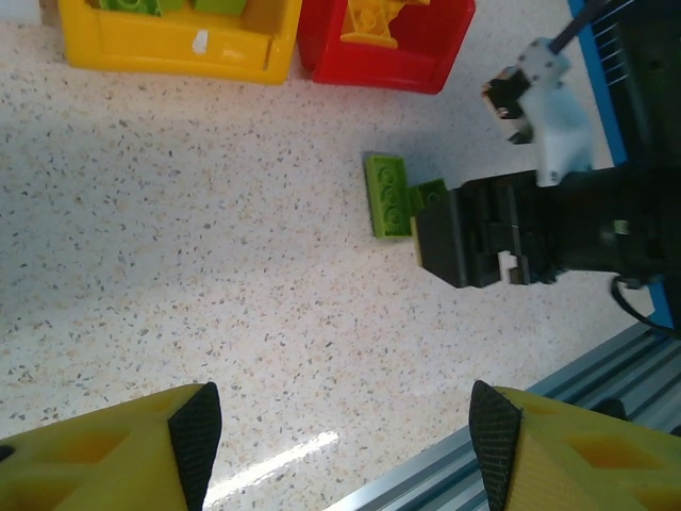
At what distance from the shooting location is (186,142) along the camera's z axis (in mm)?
254

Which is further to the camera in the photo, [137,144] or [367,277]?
[367,277]

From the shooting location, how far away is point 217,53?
0.772ft

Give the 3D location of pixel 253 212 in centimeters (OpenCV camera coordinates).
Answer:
(-5.6, -2.8, 26.9)

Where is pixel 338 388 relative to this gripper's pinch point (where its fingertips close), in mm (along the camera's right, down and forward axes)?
(-2, 55, 186)

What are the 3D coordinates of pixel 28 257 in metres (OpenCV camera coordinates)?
(-0.154, 0.001, 0.203)

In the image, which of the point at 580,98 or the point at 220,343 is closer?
the point at 220,343

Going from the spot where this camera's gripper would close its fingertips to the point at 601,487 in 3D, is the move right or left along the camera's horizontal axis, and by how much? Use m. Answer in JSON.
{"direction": "right", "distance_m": 0.033}

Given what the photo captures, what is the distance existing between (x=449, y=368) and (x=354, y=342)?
94mm

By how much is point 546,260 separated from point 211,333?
197 millimetres

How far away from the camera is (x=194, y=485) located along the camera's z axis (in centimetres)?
7.9

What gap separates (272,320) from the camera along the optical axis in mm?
263

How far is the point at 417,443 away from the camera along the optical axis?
305mm

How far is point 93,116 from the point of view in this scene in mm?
229

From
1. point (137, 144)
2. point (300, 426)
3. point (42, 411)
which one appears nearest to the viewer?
point (42, 411)

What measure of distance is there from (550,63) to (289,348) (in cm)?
22.1

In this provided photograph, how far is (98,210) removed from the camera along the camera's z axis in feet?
0.730

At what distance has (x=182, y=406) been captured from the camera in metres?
0.076

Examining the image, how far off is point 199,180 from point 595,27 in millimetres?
638

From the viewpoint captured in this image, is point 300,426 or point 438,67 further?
point 438,67

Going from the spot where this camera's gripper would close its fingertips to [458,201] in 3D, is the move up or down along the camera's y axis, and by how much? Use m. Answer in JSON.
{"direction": "up", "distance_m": 0.065}

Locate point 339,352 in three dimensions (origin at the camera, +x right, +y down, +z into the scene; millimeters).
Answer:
(0, 67, 284)

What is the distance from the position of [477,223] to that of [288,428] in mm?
169

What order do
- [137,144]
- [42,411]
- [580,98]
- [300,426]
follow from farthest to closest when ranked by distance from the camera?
[580,98]
[300,426]
[137,144]
[42,411]

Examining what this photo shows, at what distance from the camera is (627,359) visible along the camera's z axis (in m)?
0.490

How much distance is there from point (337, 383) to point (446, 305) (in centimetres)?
11.9

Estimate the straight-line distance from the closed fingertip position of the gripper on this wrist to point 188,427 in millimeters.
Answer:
34
